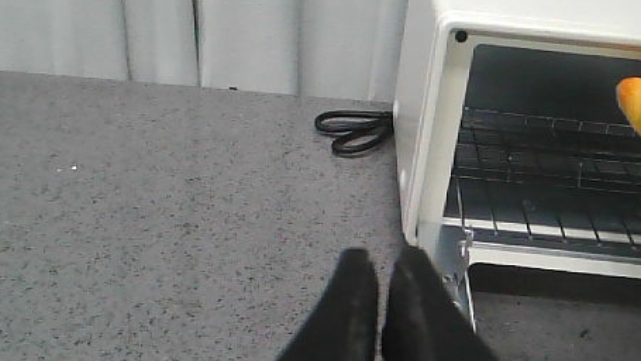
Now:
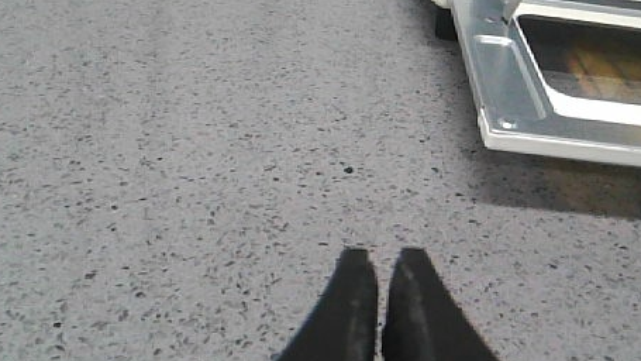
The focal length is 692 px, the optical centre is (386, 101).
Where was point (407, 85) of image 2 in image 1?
hidden
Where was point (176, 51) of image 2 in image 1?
[214, 293]
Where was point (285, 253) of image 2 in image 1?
out of view
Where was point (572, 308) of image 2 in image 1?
out of view
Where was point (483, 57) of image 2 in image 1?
hidden
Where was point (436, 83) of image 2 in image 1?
hidden
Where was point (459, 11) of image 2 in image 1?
hidden
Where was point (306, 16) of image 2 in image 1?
[312, 237]
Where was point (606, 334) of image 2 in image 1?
out of view
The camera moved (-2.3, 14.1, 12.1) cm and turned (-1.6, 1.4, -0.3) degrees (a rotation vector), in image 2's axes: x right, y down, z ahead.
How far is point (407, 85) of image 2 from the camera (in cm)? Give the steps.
Match in image 1: hidden, so can't triangulate
Depth ~ 35.0 cm
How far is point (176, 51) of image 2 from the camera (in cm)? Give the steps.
Match in image 1: (214, 293)
Lens distortion: small
Corrected for the turn = (214, 293) rotated by (1.6, -1.4, 0.3) degrees = (196, 273)
Disparity in y = 273 - 51 = 222 px
Pixels from centre = 273 - 101 = 172 px
Depth = (focal length * move down - pixels from centre * move ahead) / disparity = (692 * 14.1 - 172 * 12.1) / 222 = (9757.2 - 2081.2) / 222 = 7676 / 222 = 34.6 cm
